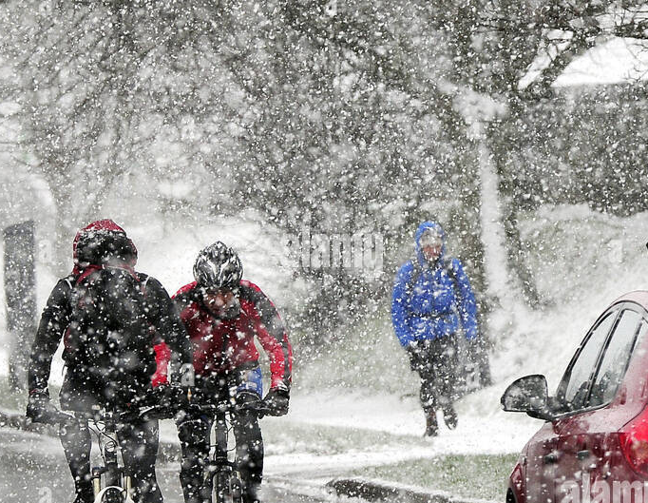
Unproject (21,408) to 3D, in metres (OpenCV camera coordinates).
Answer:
(-3.66, 1.90, 23.84)

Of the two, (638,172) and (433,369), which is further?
(638,172)

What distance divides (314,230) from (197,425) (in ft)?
48.3

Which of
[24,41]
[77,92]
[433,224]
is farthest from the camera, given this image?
[77,92]

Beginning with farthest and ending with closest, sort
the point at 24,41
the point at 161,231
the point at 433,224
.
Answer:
the point at 161,231
the point at 24,41
the point at 433,224

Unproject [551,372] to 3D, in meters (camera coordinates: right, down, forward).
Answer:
(2.47, 1.31, 21.34)

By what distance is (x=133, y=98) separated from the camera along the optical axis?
22.6 meters

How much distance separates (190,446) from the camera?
1017 centimetres

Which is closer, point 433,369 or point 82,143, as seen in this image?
point 433,369

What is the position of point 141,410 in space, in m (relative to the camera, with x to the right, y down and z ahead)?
(-0.85, 0.74, 9.16)

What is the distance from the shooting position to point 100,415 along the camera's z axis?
913 centimetres

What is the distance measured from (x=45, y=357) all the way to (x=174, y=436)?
34.8ft

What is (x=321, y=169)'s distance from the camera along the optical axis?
2409 centimetres

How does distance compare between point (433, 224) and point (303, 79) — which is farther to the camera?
point (303, 79)

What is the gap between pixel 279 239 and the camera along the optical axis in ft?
83.6

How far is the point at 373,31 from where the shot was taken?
20712 millimetres

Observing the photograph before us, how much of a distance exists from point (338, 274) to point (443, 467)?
9759 millimetres

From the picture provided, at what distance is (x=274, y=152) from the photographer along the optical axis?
24099 millimetres

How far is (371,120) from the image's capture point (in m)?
23.3

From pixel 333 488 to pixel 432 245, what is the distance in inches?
132

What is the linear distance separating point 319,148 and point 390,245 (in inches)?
77.6

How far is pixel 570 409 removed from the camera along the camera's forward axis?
816 centimetres

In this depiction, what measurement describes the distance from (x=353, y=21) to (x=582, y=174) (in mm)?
4828
